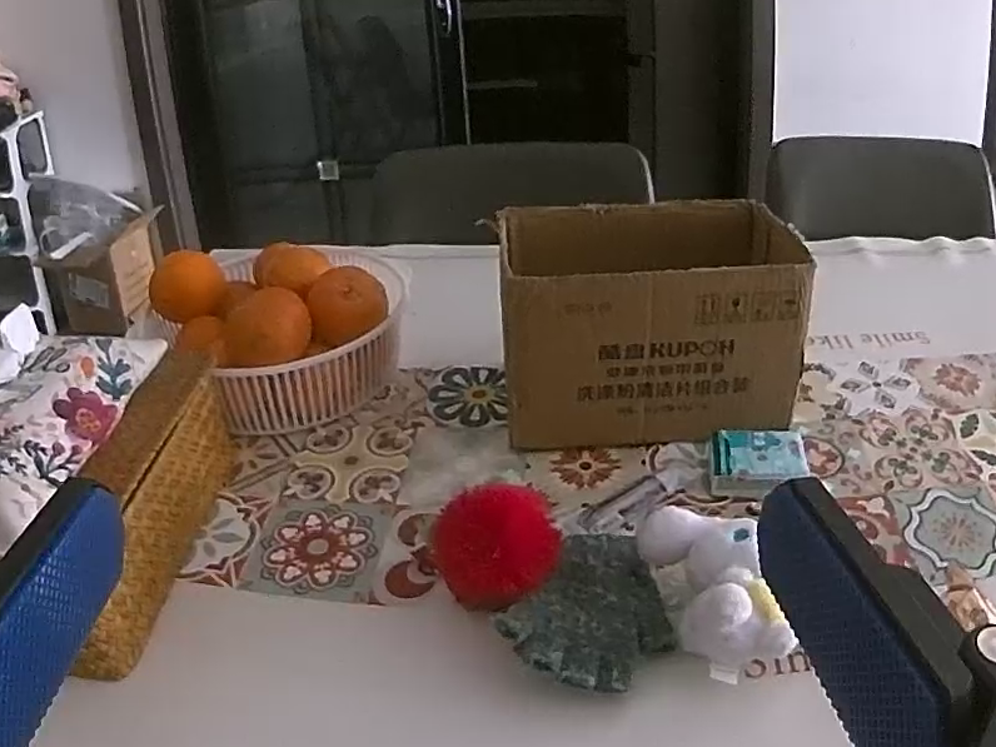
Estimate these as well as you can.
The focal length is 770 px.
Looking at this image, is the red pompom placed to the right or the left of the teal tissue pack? Left.
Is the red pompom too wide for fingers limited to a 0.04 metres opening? Yes.
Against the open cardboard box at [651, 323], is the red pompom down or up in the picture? Down.
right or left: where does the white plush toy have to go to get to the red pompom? Left.
